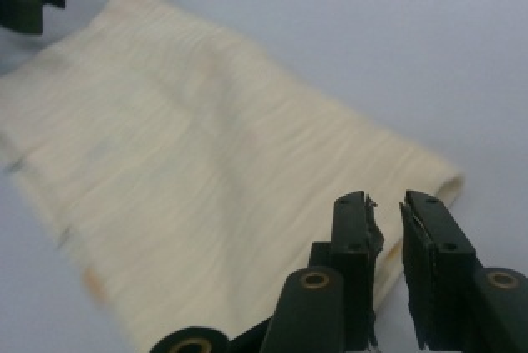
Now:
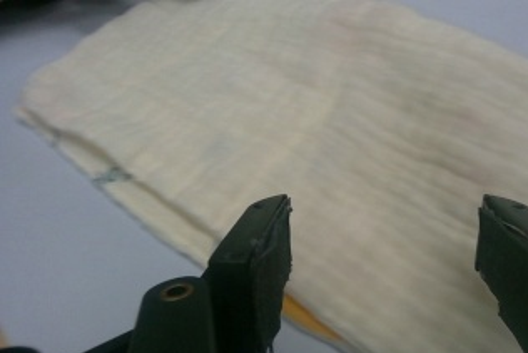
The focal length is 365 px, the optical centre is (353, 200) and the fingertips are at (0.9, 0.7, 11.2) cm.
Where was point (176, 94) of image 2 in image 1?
[86, 108]
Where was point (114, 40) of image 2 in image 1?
[47, 61]
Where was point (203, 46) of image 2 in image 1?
[113, 66]
